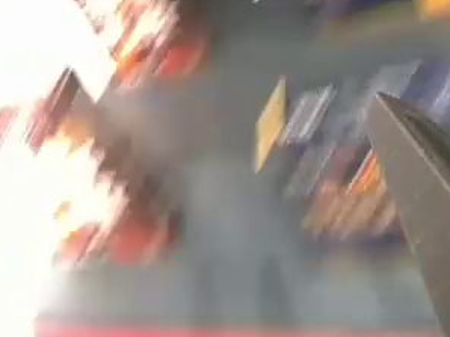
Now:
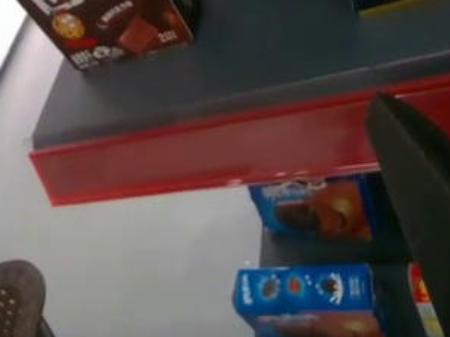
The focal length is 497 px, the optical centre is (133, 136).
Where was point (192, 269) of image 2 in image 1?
out of view
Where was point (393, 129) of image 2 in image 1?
on the gripper
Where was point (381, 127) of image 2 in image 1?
on the gripper
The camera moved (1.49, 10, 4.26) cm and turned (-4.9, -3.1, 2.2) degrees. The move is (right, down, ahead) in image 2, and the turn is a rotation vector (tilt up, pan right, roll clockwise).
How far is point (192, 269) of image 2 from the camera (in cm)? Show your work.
Same point in image 1: out of view, so can't triangulate
Depth ≈ 118.6 cm
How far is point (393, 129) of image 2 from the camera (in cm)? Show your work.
Same point in image 1: it moves with the camera, so can't triangulate
Depth ≈ 11.5 cm
